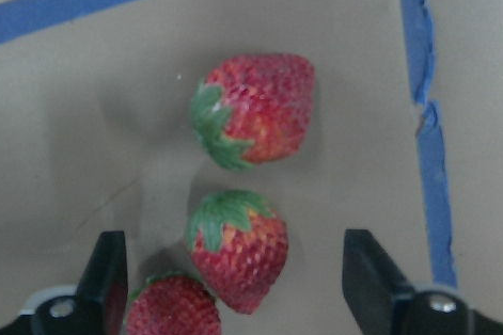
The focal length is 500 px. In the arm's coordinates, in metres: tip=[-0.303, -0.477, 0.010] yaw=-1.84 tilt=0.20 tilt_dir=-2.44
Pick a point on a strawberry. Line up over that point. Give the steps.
Strawberry: pixel (237, 238)
Going straight down, the gripper lands at: (235, 253)
Error right in the picture ≈ -0.002 m
Error up in the picture ≈ 0.015 m
Picture right, in the arm's axes = (cos(yaw), sin(yaw)) = (cos(-1.84), sin(-1.84)) = (-0.266, -0.964)
Picture up, in the arm's axes = (-sin(yaw), cos(yaw)) = (0.964, -0.266)
Move = error right × picture right + error up × picture up = -0.002 × (-0.266, -0.964) + 0.015 × (0.964, -0.266) = (0.015, -0.002) m
Goal = tip + move = (-0.303, -0.477) + (0.015, -0.002) = (-0.288, -0.479) m
Distance to move = √(0.015² + (-0.002)²) = 0.015 m
Lined up before moving (within 0.02 m)? 0.015 < 0.02, so yes
